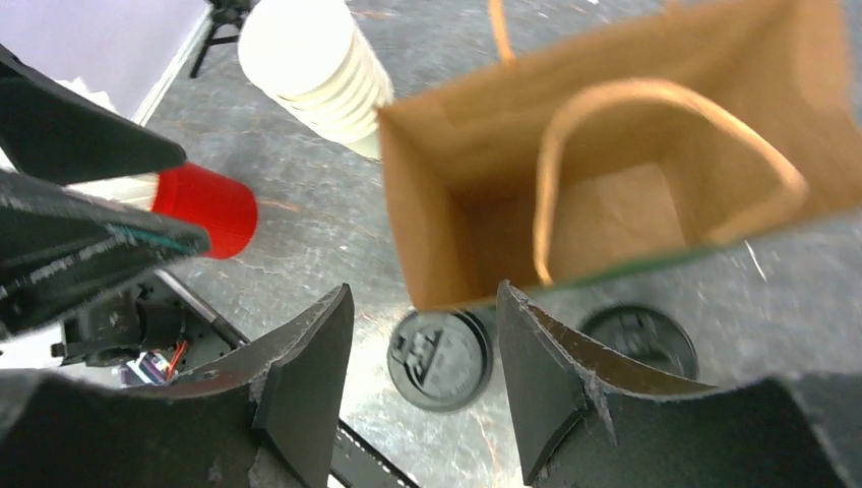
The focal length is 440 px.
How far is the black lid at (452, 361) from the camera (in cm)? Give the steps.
True span ≈ 8.5 cm
Endpoints: (387, 361), (491, 361)
Span in the image = 491 - 387 = 104 px
Distance = focal length * true span / span in the image = 440 * 8.5 / 104 = 36.0 cm
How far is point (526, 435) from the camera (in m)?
0.11
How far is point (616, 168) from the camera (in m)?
0.45
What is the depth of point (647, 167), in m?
0.45
